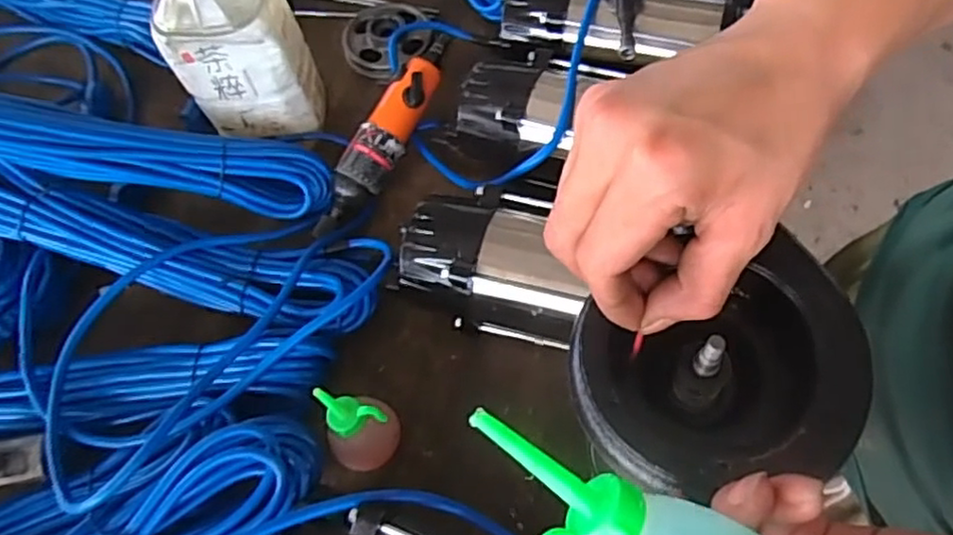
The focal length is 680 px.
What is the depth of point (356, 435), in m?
0.441
